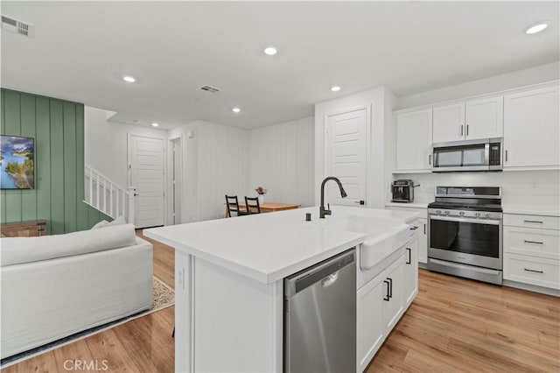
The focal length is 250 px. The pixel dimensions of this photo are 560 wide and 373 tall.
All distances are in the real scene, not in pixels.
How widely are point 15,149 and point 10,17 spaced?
277cm

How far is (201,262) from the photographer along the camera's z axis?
47.1 inches

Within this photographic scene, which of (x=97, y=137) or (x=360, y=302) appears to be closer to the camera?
(x=360, y=302)

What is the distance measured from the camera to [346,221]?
210cm

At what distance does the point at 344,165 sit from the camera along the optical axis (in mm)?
4129

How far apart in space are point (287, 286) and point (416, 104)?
4.21 m

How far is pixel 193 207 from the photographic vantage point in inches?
230

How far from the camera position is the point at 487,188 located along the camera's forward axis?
3.37 meters

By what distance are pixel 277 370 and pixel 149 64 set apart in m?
3.44

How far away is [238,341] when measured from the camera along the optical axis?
3.33 feet

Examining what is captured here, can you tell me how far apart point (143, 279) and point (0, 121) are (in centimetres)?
399

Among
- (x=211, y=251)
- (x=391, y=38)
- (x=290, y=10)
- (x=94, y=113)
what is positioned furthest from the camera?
(x=94, y=113)

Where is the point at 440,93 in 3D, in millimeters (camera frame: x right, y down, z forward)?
(2482, -1440, 3816)

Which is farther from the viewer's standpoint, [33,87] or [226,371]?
[33,87]

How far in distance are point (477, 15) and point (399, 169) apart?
2178 mm

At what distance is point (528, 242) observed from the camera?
2.80 meters

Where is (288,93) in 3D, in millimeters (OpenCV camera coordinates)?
(135, -1510, 4000)

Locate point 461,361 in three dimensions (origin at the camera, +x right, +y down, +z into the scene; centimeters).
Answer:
(127, 122, 173)

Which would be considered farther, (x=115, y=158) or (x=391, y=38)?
(x=115, y=158)

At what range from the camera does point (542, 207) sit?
9.98 ft

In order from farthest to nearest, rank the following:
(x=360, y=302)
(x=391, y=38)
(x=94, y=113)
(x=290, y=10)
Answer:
(x=94, y=113) > (x=391, y=38) > (x=290, y=10) > (x=360, y=302)

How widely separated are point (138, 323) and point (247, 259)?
6.21ft

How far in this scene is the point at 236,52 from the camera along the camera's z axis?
2773mm
